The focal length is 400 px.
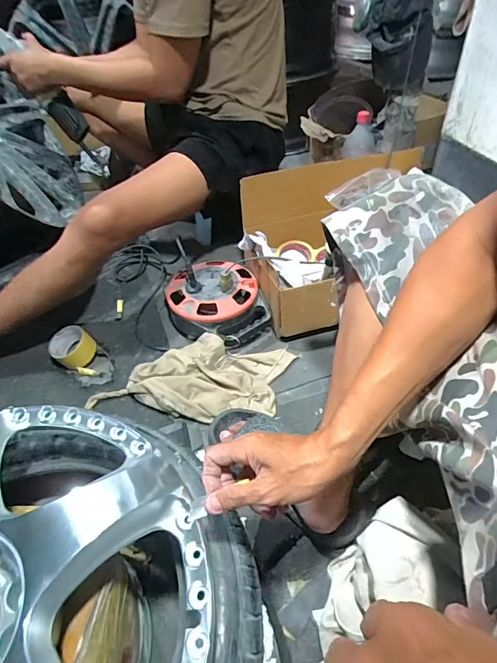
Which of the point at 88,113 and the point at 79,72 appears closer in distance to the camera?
the point at 79,72

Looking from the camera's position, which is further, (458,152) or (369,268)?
(458,152)

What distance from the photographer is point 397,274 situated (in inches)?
18.86

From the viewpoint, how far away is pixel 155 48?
792mm

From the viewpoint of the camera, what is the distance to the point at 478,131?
78.3cm

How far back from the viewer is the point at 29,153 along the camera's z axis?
3.317 feet

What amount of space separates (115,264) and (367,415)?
3.061 feet

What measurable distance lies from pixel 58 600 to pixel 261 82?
0.979 metres

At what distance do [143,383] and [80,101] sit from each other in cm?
72.0

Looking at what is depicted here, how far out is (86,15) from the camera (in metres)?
1.472

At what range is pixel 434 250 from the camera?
0.364m

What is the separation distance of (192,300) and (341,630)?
2.034 ft

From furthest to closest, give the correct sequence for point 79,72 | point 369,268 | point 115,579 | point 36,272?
point 79,72 > point 36,272 > point 369,268 > point 115,579

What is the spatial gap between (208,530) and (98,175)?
1356 mm

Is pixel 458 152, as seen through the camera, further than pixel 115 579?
Yes

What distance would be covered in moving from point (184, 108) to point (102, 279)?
47.5cm

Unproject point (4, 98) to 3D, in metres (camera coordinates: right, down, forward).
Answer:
(-0.650, -0.622, 1.062)

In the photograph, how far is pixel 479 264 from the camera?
33.5 cm

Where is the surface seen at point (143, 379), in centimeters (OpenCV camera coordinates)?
(-20.5, 9.3, 77.6)

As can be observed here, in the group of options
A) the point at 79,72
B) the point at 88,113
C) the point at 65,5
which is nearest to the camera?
the point at 79,72

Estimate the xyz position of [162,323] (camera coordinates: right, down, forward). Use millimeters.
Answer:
(-208, -20, 962)

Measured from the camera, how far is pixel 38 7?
134.8 centimetres

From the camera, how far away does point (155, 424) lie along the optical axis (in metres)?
0.754
